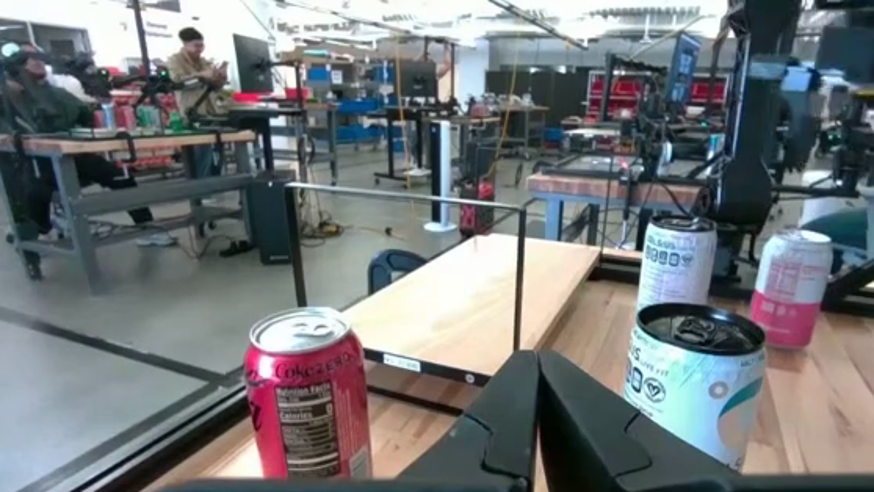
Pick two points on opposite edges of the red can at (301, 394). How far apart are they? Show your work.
Actual span ~ 6.1 cm
Opposite edges: (247, 399), (365, 390)
Apparent span = sqrt((365 - 247)**2 + (399 - 390)**2) = 118 px
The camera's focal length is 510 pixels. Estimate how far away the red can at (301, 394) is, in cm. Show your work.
Depth = focal length * actual span / apparent span = 510 * 6.1 / 118 = 26.4 cm
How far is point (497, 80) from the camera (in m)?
4.424
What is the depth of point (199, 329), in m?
2.512
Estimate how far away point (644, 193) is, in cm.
157.0
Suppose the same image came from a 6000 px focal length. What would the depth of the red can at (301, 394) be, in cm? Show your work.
Depth = focal length * actual span / apparent span = 6000 * 6.1 / 118 = 310.2 cm
